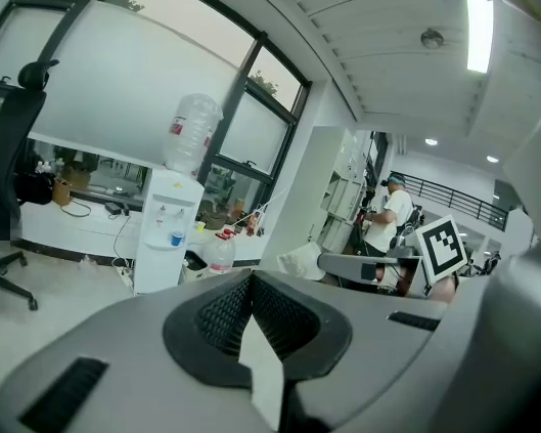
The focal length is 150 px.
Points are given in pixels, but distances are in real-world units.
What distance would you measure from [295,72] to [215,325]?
2.533 m

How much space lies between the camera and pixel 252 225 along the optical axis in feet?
5.837

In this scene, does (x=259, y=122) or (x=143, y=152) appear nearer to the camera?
(x=143, y=152)

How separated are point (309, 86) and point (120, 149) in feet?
8.042

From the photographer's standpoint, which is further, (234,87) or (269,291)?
(234,87)

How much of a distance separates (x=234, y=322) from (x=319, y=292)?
53mm

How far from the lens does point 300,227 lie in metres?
1.693

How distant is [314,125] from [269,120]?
56.9 centimetres

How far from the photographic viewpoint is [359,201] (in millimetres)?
1692

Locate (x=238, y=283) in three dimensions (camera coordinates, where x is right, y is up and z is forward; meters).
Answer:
(-0.019, -0.042, 0.093)

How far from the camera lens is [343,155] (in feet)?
5.121

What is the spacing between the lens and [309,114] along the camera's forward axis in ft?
5.804

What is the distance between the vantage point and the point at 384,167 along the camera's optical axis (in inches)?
245.67

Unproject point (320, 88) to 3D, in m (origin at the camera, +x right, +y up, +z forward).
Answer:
(0.745, 1.718, 1.686)

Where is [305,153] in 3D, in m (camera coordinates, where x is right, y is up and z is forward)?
(0.430, 0.751, 1.753)

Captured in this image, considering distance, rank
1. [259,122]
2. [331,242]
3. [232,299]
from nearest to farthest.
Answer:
[232,299], [259,122], [331,242]

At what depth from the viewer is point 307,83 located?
1.777 metres

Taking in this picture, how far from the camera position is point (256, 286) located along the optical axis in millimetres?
102

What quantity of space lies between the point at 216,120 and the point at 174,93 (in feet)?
2.209

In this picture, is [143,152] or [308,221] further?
[308,221]

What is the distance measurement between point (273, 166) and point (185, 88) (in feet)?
4.425

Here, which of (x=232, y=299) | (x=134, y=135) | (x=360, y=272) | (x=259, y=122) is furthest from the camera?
(x=259, y=122)

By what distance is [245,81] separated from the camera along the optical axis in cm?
121.7
